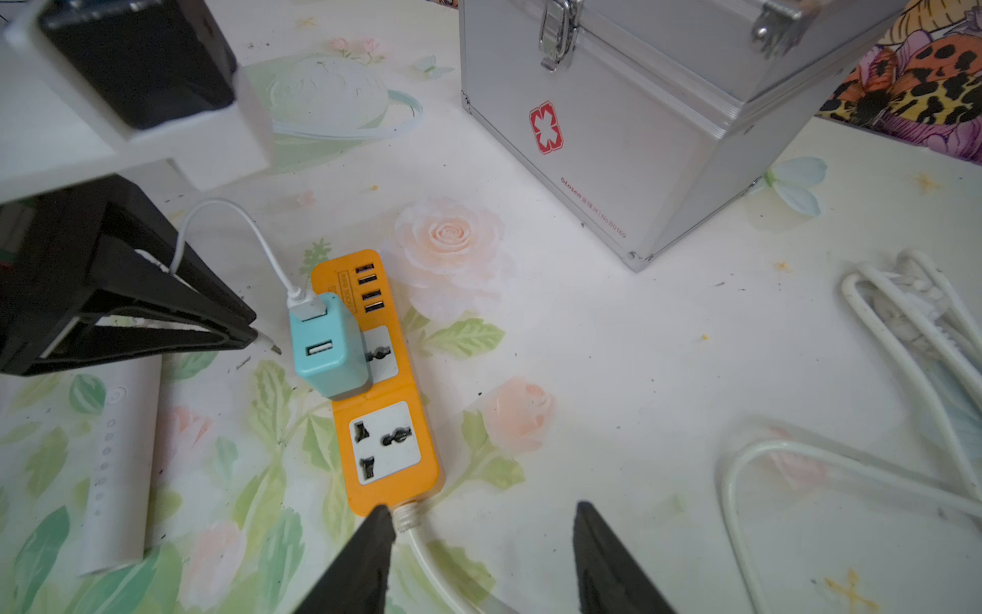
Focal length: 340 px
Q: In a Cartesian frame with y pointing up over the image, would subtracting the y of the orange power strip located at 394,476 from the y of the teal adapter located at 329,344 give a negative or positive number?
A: positive
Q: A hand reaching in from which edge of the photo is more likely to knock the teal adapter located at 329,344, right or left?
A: left
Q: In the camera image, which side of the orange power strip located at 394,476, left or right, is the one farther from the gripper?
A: left
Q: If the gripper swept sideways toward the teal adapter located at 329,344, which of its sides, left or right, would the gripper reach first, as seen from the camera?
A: right
